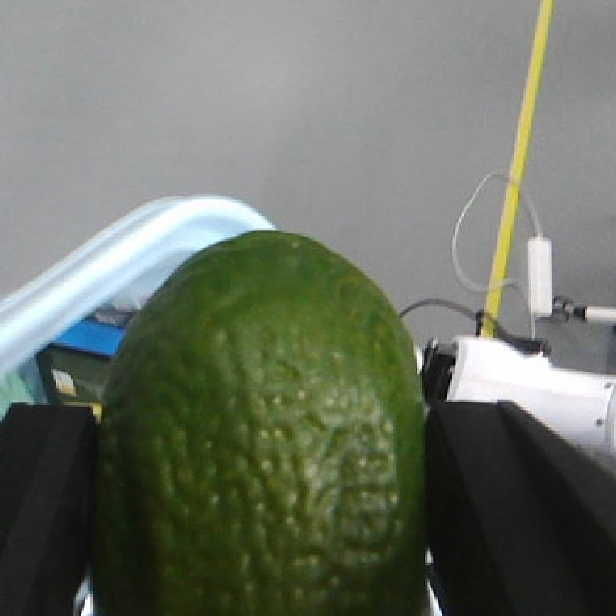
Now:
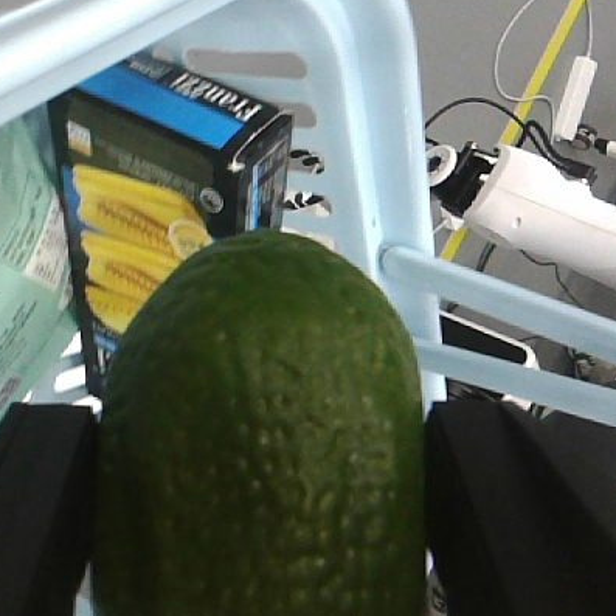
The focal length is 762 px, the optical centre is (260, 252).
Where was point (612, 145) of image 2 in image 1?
[589, 311]
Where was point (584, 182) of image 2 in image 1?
[541, 356]
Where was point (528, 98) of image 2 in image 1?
[496, 286]
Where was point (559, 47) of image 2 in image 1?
[509, 236]
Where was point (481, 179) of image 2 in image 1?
[450, 371]
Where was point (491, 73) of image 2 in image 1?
[450, 269]
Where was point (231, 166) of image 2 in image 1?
hidden
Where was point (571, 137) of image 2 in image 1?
[549, 311]
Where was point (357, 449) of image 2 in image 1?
moved
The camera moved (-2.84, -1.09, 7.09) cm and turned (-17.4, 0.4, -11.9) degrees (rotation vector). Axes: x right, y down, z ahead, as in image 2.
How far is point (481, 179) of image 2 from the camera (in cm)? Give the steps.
In image 1: (450, 371)
Lens distortion: small
Without the rotation = (450, 371) rotated by (17.4, -0.4, 11.9) degrees = (438, 175)
Parallax in x = 438 - 481 = -43 px
Pixels from centre = 438 - 260 = 178 px
Depth = (focal length * move right - pixels from centre * move ahead) / parallax = (762 * (-2.84) - 178 * 7.09) / (-43) = (-2164.08 - 1262.02) / (-43) = -3426.1 / (-43) = 79.7 cm
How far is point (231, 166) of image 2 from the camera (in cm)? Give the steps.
In image 1: hidden, so can't triangulate
Depth: about 25.4 cm
